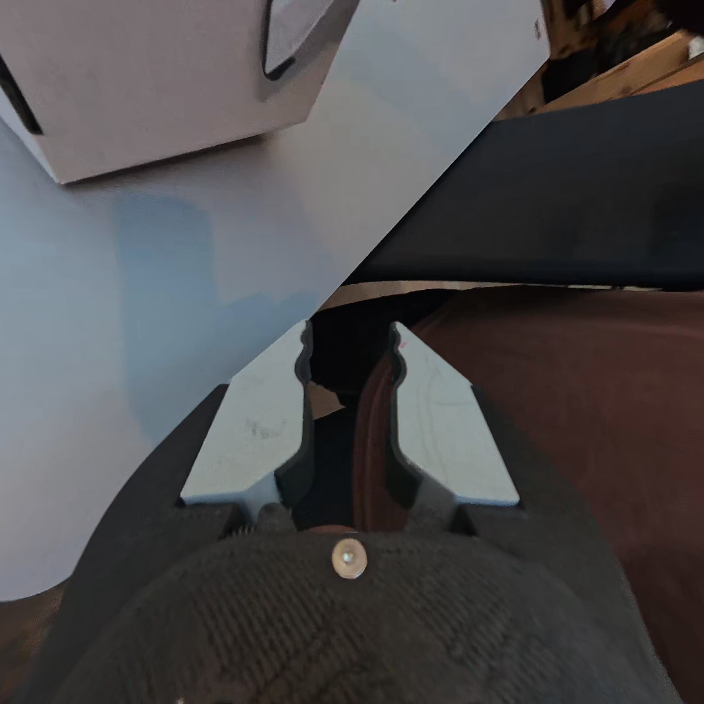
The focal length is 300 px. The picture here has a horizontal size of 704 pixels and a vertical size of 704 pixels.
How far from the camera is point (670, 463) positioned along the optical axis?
0.417 feet

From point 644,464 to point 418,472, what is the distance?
0.440ft

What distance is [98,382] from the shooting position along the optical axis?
156mm

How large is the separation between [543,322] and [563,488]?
0.600 feet

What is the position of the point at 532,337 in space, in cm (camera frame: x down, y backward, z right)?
(-1.0, -21.0, 12.8)

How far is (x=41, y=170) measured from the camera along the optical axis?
0.14 meters

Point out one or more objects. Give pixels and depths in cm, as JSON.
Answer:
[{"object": "black panel", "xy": [552, 198], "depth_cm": 28.9}, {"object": "large white carton", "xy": [164, 87], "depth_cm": 12.3}]

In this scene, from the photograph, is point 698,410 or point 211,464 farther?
point 698,410

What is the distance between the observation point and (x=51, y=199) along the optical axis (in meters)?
0.15

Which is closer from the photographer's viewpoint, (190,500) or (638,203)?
(190,500)

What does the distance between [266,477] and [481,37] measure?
2.329 ft

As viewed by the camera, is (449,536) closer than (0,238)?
Yes

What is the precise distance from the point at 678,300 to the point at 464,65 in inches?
18.36

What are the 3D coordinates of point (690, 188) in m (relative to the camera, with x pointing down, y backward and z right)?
(-0.131, -0.237, 0.272)

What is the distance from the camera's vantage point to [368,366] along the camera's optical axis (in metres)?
0.36

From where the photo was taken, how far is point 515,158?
1.246 feet

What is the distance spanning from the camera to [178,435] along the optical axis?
0.251ft

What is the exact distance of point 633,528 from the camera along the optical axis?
12.4 cm
